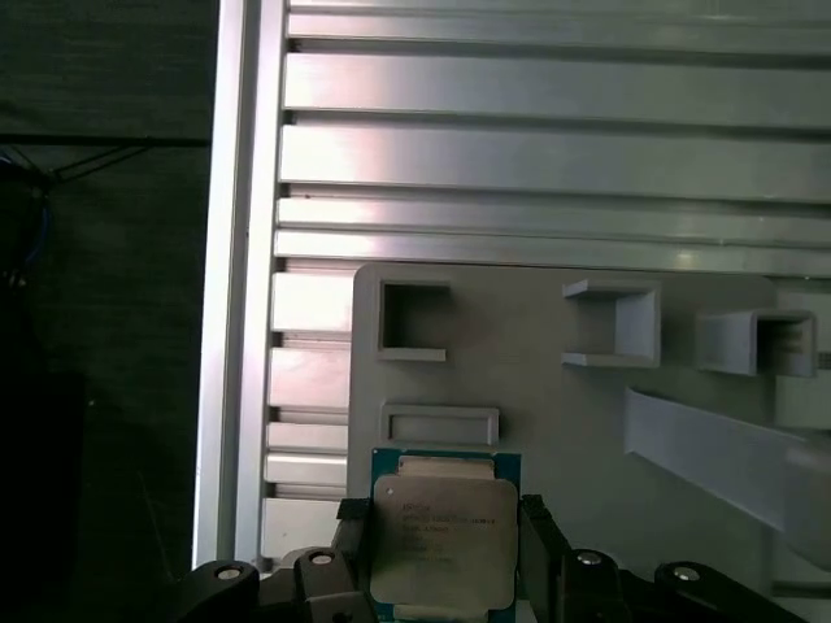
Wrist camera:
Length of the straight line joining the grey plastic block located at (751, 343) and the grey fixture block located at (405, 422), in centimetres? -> roughly 16.0 cm
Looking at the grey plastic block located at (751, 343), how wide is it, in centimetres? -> 2.8 cm
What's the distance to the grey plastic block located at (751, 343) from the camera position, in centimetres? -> It's about 22.3 cm away.
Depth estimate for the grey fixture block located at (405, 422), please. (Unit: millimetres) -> Somewhere near 254 mm.
